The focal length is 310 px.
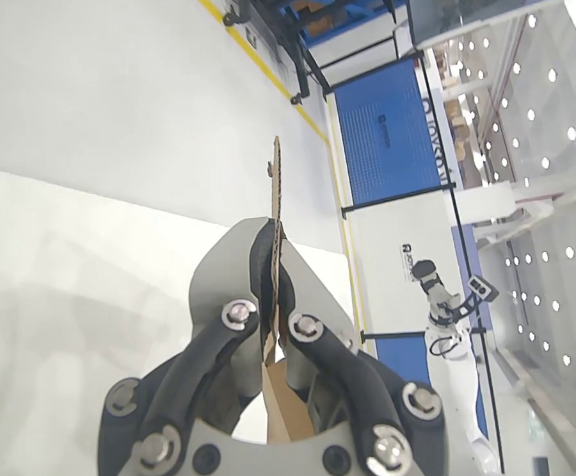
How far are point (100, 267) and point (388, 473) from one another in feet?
0.86

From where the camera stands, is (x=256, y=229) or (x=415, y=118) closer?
(x=256, y=229)

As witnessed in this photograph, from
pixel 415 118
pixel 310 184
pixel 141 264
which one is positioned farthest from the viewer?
pixel 415 118

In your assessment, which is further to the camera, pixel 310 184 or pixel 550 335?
pixel 550 335

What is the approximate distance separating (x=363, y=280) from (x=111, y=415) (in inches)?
138.71

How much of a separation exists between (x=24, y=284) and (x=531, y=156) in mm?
6185

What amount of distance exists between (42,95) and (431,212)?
3.24 meters

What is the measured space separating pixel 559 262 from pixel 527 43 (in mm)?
3521

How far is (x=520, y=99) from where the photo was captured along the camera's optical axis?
4580 millimetres

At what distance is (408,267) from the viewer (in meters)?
3.24

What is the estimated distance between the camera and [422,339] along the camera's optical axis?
3.07 metres

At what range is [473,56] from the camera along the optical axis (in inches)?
169.87

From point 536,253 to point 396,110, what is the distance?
458.5 centimetres

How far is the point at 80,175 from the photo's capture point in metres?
0.87

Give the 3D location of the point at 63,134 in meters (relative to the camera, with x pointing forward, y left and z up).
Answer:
(0.842, 0.651, 0.302)

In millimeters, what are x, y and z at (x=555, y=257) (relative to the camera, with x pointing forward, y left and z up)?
(5269, -4630, -329)

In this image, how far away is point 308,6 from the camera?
2575 mm

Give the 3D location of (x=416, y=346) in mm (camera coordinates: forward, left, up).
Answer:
(3076, -1295, -1085)

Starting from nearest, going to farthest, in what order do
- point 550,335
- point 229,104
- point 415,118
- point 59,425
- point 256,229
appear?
1. point 256,229
2. point 59,425
3. point 229,104
4. point 415,118
5. point 550,335

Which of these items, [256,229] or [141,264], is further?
[141,264]

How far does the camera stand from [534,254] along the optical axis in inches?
231.77

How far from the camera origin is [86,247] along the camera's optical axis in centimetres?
24.0

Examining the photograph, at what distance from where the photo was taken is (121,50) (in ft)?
3.59
